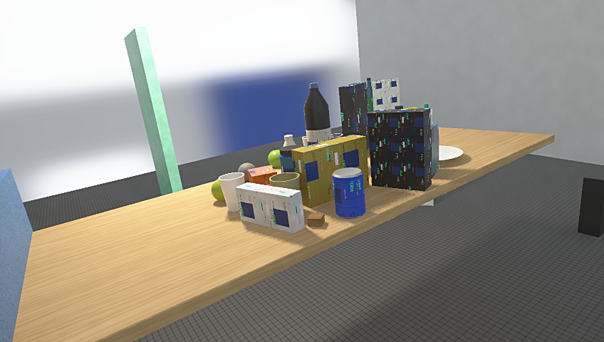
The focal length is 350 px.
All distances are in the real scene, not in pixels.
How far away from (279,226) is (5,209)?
603mm

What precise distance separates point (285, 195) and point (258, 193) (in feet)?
0.27

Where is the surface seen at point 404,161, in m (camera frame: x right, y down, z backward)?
(0.284, -0.027, -0.960)

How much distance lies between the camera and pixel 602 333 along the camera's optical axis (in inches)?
54.25

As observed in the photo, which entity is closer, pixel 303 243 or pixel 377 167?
pixel 303 243

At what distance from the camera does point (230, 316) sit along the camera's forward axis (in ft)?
5.71

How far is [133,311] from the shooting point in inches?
22.90

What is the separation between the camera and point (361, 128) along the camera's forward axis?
4.620 ft

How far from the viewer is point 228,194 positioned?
95.5 cm

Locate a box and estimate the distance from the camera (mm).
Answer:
(354,110), 1319 mm

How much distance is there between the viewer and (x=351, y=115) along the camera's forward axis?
52.38 inches

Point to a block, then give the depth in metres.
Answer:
[315, 219], 0.810 metres

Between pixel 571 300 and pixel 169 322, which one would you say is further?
pixel 571 300

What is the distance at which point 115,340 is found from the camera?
53.7cm

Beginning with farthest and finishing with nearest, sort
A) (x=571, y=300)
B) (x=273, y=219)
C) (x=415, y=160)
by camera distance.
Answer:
(x=571, y=300)
(x=415, y=160)
(x=273, y=219)

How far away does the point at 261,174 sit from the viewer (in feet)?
3.66

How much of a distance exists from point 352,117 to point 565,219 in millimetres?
1896

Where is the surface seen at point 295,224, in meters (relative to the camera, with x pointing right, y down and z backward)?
(-0.014, 0.123, -0.795)

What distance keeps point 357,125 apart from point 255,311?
3.532ft
